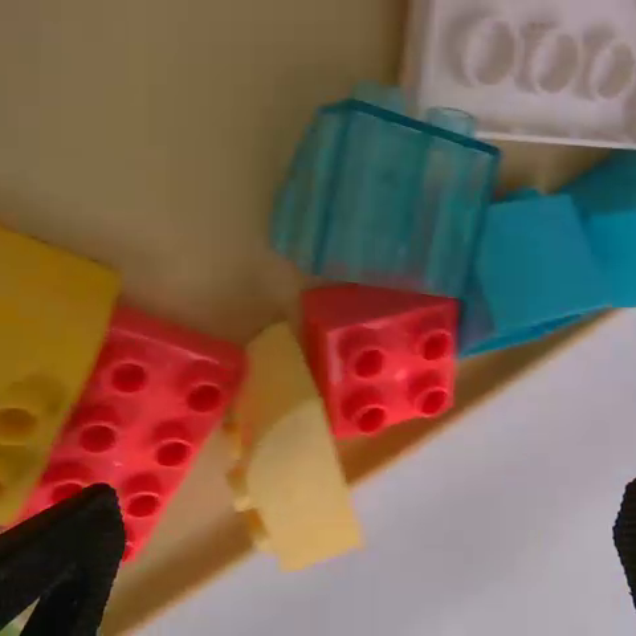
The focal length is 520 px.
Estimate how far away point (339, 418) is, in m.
0.124
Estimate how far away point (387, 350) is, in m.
0.119
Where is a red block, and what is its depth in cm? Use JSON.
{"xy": [384, 359], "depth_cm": 11.8}
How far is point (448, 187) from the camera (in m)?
0.103
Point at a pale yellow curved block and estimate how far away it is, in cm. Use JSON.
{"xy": [298, 477], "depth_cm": 11.4}
